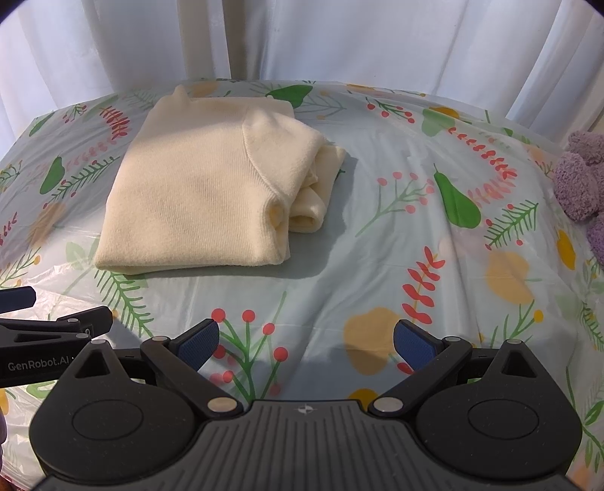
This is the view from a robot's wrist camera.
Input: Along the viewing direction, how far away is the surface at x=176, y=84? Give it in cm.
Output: Approximately 40.6 cm
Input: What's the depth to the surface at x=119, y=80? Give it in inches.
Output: Approximately 15.3 in
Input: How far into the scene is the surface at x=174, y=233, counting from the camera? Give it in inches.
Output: Approximately 8.6 in
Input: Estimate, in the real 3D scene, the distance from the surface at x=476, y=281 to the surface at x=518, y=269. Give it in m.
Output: Approximately 0.069 m
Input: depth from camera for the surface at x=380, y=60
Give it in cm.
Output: Approximately 41.1 cm
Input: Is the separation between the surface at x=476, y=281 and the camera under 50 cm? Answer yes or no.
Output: Yes
